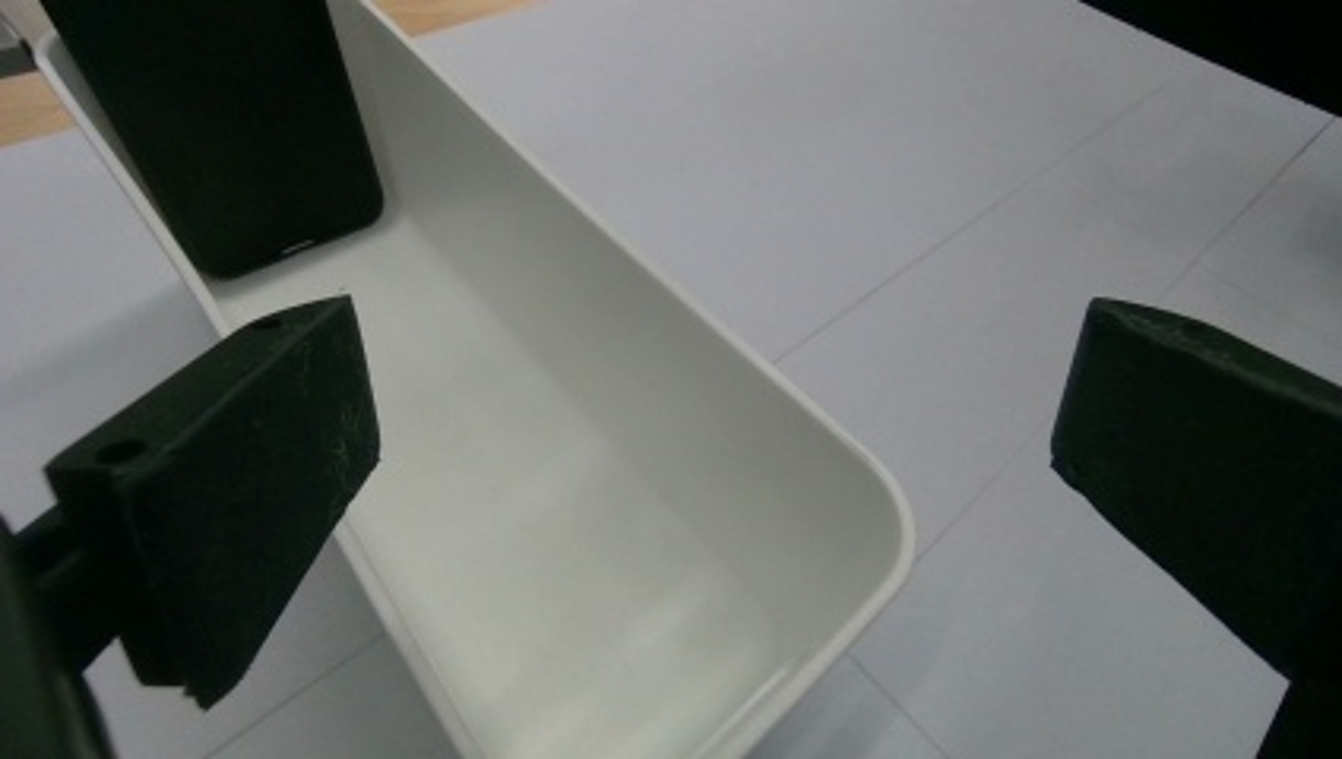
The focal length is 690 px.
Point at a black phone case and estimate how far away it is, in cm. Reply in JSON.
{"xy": [216, 77], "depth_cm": 23.1}
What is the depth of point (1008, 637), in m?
0.228
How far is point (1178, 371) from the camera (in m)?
0.072
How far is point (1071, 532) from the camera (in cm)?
25.5
